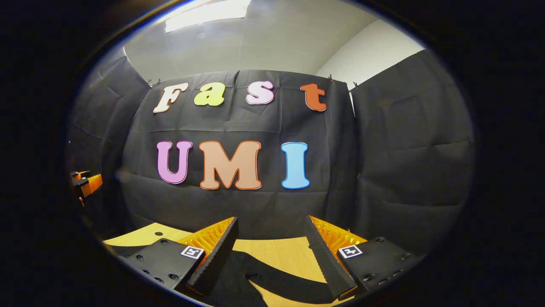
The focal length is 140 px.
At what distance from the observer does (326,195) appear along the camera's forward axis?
33.87 inches

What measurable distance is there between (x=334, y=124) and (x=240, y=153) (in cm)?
73.4

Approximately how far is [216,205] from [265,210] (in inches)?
11.61

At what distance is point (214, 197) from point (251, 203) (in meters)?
0.222

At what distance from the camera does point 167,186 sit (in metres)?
0.728

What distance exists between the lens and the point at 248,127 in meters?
0.866

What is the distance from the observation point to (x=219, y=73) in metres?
1.005

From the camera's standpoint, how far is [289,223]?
2.618 ft

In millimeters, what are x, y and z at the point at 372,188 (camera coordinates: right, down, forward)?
(792, 184, 846)

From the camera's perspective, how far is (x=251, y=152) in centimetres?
83.2

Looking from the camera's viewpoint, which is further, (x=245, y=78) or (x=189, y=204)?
(x=245, y=78)

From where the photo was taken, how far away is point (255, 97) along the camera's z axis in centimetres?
94.3

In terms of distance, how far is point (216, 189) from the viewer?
769mm

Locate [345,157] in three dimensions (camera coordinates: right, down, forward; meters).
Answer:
(0.579, -0.077, 0.943)

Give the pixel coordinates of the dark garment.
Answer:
(272, 279)

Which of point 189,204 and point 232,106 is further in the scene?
point 232,106

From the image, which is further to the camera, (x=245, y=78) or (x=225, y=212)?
(x=245, y=78)

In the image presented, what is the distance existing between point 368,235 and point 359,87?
1.597m
